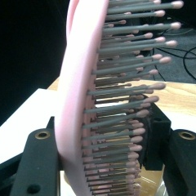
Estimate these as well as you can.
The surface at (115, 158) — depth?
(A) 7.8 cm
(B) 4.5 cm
A
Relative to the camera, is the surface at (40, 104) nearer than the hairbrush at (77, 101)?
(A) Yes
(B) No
B
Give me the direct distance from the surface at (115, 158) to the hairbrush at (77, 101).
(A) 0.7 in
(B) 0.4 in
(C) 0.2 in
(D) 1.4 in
D
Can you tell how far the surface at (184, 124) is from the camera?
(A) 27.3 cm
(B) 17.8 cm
A
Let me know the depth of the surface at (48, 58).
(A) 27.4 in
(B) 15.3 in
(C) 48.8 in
C
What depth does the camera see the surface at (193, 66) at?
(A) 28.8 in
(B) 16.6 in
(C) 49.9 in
C
